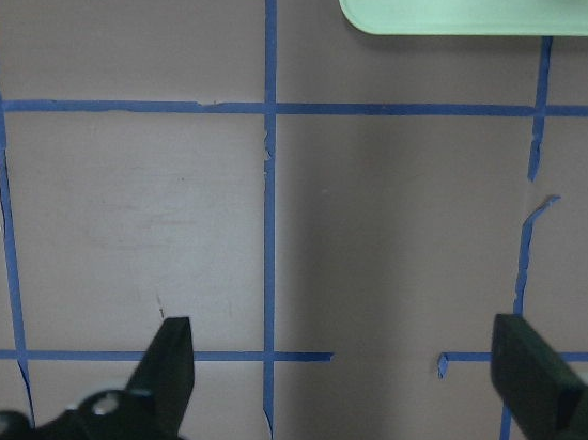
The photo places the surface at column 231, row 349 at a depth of 49 centimetres.
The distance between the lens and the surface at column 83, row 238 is 47 centimetres.
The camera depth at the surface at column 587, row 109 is 44 centimetres.
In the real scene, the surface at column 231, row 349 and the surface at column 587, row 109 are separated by 40 centimetres, point to point.
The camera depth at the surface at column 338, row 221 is 46 centimetres.
